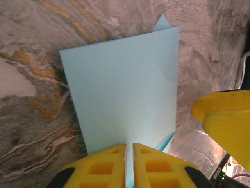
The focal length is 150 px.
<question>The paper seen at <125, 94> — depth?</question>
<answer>91 millimeters.</answer>
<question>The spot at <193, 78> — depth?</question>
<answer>160 millimeters.</answer>
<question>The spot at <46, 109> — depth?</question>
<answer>66 millimeters.</answer>
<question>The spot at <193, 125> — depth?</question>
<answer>195 millimeters.</answer>
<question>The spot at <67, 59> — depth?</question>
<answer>64 millimeters.</answer>
